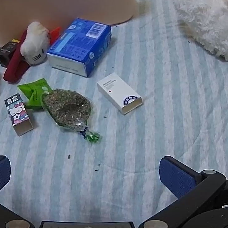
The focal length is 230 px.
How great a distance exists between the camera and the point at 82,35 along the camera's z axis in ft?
1.123

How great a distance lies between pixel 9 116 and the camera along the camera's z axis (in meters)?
0.282

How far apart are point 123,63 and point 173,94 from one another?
0.094 metres

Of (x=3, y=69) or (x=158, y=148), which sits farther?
(x=3, y=69)

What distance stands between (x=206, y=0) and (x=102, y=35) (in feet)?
0.567

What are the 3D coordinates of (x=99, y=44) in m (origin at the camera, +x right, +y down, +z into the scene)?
(-0.021, -0.105, 0.342)

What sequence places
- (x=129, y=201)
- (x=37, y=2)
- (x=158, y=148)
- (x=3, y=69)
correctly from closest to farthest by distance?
(x=129, y=201), (x=158, y=148), (x=37, y=2), (x=3, y=69)

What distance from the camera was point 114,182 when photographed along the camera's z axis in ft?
0.849

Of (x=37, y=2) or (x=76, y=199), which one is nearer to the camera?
(x=76, y=199)

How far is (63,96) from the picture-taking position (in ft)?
0.931

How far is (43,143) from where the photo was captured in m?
0.285

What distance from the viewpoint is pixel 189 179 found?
104 millimetres

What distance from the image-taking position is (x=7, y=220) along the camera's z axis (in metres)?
0.059

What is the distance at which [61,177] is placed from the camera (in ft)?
0.861

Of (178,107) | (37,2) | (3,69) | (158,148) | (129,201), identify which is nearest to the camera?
(129,201)

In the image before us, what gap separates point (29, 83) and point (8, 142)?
4.03 inches

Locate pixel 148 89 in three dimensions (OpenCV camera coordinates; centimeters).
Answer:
(4.8, -3.4, 32.5)

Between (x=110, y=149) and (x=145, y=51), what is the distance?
0.177 m

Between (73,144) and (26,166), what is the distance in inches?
2.55

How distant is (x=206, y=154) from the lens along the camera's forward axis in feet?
0.877

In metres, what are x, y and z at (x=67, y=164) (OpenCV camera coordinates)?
(-0.055, 0.060, 0.271)

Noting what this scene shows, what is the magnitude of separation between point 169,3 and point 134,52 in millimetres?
179

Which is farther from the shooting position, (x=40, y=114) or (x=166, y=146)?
(x=40, y=114)
